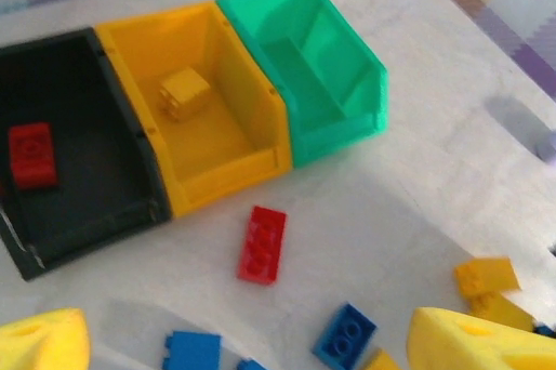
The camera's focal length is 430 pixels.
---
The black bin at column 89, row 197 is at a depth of 14.9 inches.
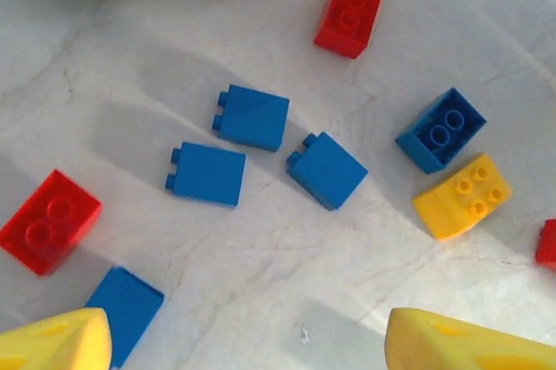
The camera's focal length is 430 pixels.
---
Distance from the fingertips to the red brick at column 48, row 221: 6.5 inches.
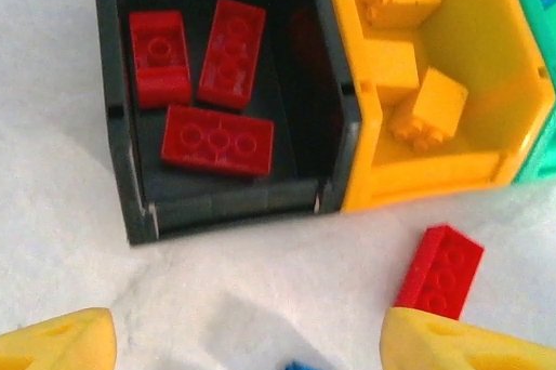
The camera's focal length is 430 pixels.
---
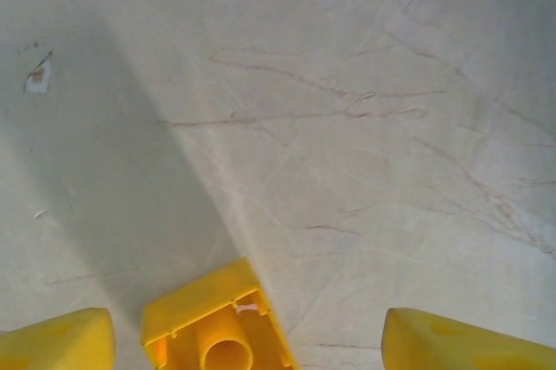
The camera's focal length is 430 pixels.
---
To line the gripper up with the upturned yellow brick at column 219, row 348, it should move 0.3 inches to the left and 0.6 inches down.
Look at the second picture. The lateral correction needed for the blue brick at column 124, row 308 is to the left.
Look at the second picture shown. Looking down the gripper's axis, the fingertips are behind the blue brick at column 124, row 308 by 3.5 inches.
